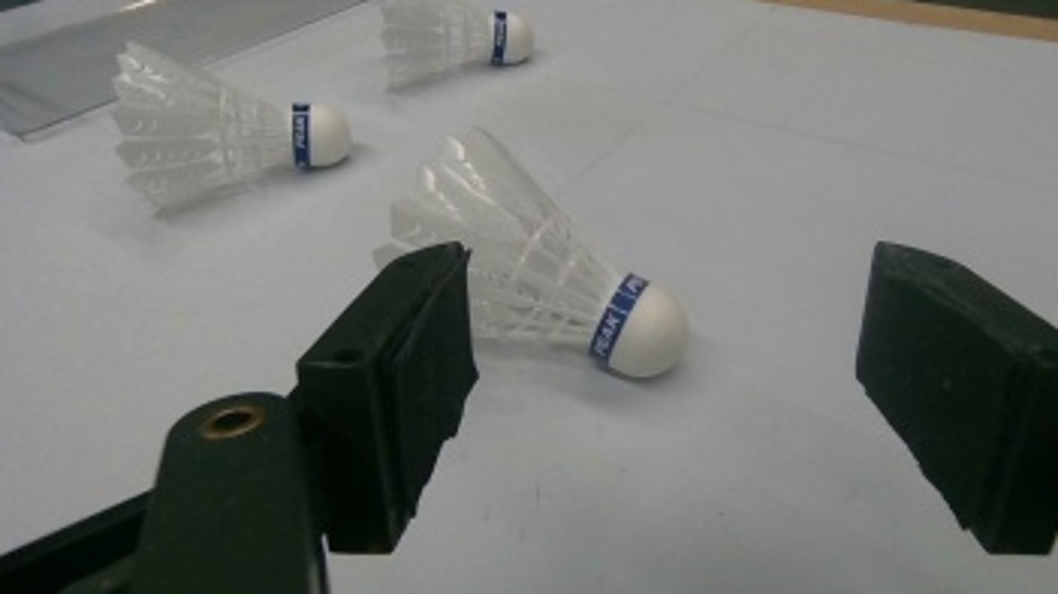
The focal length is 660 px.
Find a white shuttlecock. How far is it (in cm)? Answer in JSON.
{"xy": [550, 293], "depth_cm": 17.0}
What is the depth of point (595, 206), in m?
0.247
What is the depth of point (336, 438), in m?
0.069
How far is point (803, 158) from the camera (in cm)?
26.8
